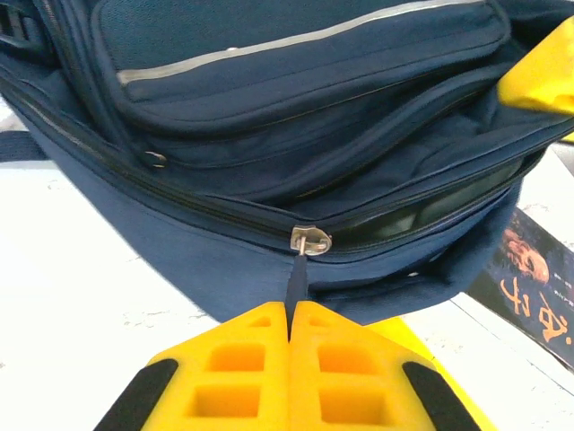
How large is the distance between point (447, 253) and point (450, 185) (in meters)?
0.034

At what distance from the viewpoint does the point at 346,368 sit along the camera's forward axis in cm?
7.3

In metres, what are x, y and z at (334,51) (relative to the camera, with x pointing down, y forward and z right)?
(-0.087, 0.187, 0.026)

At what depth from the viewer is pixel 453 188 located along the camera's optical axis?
13.1 centimetres

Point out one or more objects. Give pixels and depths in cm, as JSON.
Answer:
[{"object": "metal slider", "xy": [309, 241], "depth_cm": 11.0}]

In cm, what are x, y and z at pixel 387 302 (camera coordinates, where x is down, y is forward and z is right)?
(3.6, 14.2, 4.1)

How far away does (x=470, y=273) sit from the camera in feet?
0.484

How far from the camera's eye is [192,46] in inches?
6.98

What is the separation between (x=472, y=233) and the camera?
14.9 cm

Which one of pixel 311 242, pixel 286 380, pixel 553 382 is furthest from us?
pixel 553 382

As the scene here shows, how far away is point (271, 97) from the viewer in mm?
169

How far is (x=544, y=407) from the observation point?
0.933 ft

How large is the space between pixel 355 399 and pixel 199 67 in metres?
0.161

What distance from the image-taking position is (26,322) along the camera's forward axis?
0.183 m

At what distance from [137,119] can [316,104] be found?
0.277 feet

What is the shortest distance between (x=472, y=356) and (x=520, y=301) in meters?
0.072

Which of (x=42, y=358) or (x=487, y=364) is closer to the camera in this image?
(x=42, y=358)

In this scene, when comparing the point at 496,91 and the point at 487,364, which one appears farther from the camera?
the point at 487,364
